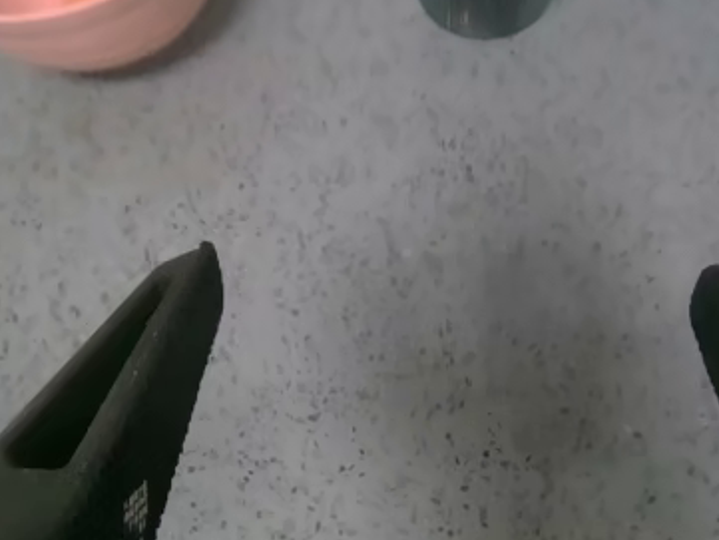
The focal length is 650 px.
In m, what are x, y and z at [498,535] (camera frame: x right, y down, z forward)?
(0.055, 0.104, 0.246)

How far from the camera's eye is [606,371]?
0.871 feet

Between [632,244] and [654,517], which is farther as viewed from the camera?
[632,244]

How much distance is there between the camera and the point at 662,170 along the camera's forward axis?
0.297 metres

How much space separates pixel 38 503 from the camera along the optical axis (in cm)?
7.2

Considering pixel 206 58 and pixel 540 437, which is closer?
pixel 540 437

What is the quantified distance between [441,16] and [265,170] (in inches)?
4.66

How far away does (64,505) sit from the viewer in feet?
0.236

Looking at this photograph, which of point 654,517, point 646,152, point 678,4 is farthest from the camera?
point 678,4

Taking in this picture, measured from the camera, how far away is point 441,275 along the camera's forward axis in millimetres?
287

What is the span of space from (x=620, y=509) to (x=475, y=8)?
0.777ft

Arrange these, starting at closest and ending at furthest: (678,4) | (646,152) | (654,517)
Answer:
(654,517)
(646,152)
(678,4)

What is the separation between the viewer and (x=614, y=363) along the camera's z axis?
26.6cm

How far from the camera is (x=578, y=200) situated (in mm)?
295

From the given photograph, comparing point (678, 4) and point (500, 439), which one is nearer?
point (500, 439)

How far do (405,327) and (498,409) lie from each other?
53 millimetres

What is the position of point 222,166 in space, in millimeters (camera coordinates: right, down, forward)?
(-65, -49, 318)

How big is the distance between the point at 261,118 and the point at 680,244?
0.676ft

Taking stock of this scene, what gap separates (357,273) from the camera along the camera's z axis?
0.291 meters

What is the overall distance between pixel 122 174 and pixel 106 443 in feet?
0.861

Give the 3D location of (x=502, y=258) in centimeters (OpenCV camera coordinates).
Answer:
(6.5, -0.5, 28.8)

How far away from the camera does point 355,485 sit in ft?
0.846

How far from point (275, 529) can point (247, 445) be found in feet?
0.117
